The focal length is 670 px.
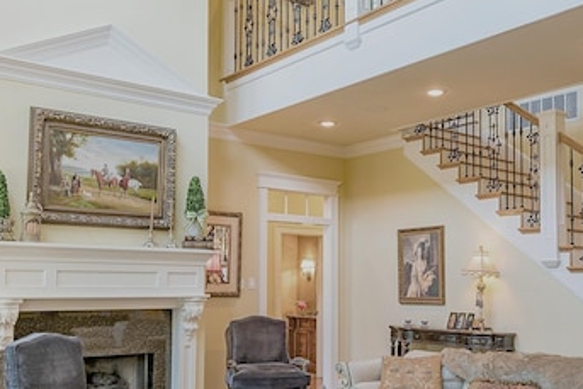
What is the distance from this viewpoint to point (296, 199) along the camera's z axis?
31.5ft

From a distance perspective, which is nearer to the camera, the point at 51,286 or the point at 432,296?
the point at 51,286

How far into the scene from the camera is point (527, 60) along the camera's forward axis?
506 cm

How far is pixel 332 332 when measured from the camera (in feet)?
27.7

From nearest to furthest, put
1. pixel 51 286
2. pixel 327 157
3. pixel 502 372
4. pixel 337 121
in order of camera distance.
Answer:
pixel 502 372, pixel 51 286, pixel 337 121, pixel 327 157

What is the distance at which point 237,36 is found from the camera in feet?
24.9

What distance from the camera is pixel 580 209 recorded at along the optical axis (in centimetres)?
724

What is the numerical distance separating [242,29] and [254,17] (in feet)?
0.63

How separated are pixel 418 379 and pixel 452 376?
26cm

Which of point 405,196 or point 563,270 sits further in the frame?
point 405,196

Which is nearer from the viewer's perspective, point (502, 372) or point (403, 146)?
point (502, 372)

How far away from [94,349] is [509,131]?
5402mm

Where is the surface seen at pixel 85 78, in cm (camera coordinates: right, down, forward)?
(-175, -98, 601)

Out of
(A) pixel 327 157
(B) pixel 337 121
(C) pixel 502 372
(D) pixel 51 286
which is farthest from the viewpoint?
(A) pixel 327 157

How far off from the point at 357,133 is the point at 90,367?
3.95 meters

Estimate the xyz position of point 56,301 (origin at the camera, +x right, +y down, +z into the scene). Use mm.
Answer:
(-1921, 889, 5609)

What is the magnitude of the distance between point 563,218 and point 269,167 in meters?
3.43

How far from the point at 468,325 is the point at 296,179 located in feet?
9.07

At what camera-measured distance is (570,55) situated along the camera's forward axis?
493 centimetres

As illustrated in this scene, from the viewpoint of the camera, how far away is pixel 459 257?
24.0ft

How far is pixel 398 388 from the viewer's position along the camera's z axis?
489 centimetres

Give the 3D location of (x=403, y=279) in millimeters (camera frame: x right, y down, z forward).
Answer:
(1364, 1029, 7953)

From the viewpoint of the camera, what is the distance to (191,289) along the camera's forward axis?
6.26 meters
